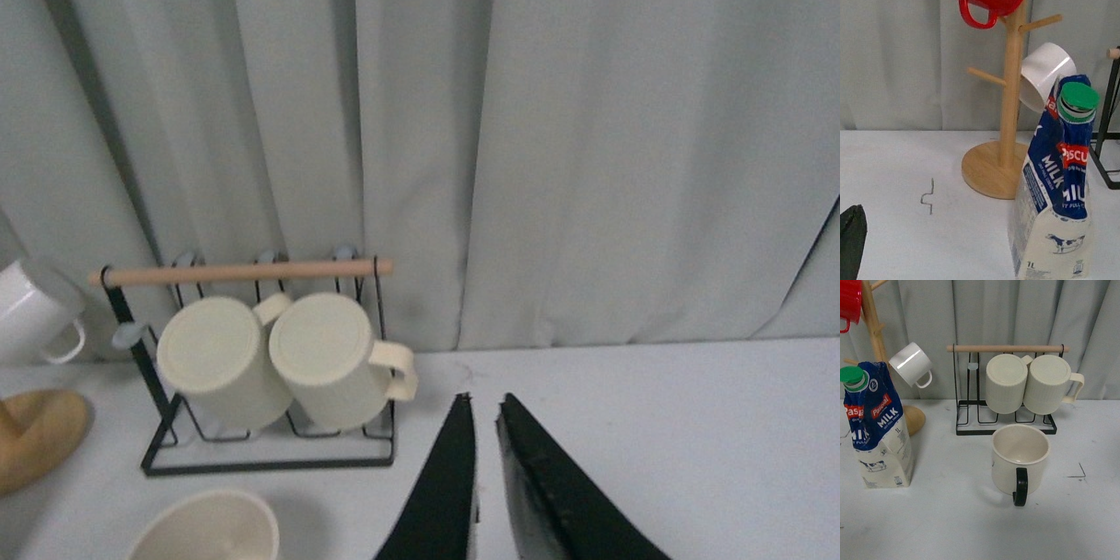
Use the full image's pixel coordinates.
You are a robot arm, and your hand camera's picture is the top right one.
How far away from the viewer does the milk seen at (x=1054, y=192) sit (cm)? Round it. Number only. 32
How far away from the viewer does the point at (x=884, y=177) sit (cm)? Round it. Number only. 52
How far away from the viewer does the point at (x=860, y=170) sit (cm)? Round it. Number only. 53
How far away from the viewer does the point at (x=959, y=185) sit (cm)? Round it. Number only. 51
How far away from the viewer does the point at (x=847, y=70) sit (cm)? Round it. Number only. 54
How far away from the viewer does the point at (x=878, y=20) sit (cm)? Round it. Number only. 49
